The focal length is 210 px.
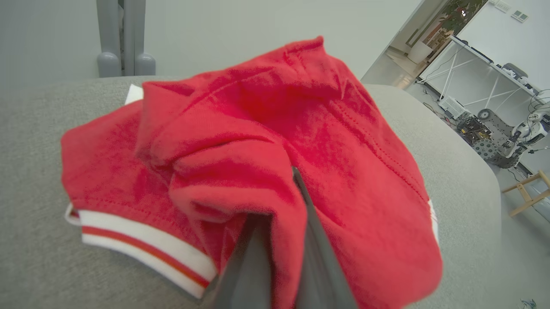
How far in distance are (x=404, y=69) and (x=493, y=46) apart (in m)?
1.104

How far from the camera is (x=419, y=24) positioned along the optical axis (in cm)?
345.8

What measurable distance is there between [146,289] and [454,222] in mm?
377

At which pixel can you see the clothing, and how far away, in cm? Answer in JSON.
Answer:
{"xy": [266, 120], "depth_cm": 11.2}

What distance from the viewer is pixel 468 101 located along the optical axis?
2812 mm

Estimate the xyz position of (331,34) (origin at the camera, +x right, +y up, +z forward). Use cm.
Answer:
(19.4, 40.3, 70.2)

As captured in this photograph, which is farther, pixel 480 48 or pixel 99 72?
pixel 480 48

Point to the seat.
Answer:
(35, 171)

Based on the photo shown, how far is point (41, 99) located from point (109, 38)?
307 millimetres

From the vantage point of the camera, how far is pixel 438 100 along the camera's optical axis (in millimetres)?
3044

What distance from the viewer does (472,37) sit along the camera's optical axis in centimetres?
271.4

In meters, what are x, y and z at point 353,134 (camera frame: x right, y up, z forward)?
(0.049, 0.012, 0.132)

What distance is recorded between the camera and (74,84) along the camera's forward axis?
0.663 ft

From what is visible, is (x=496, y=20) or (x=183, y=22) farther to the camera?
(x=496, y=20)

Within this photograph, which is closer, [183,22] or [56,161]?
[56,161]

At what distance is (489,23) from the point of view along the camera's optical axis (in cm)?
253.8

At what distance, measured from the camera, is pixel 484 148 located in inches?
81.66

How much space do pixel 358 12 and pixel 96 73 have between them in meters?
0.760

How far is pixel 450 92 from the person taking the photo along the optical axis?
9.779 feet
